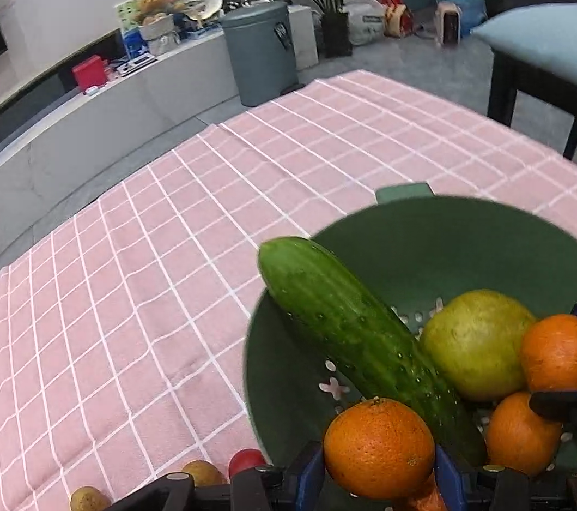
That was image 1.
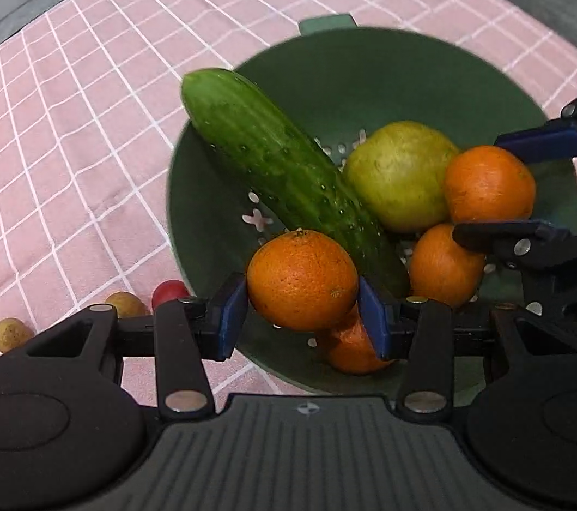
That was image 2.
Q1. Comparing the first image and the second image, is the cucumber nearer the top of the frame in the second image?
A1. Yes

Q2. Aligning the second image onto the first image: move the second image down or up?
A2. Down

